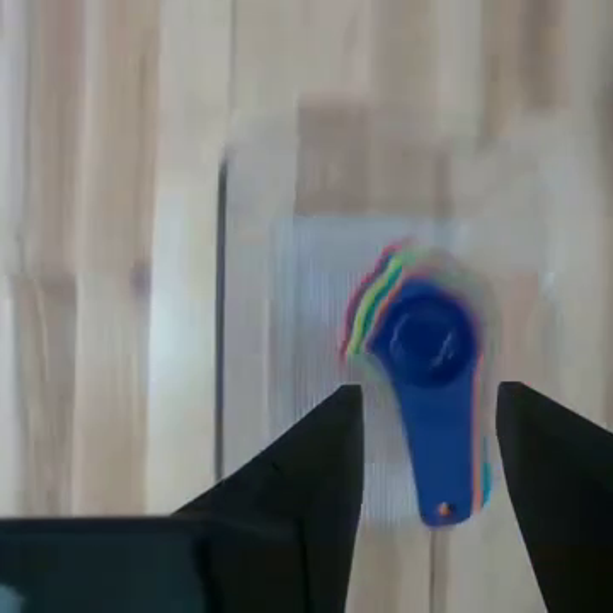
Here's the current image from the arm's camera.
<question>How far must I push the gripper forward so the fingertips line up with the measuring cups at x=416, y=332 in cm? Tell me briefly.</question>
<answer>17.3 cm.</answer>
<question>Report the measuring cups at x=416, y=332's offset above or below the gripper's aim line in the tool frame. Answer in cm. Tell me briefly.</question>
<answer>Shift 5.4 cm down.</answer>
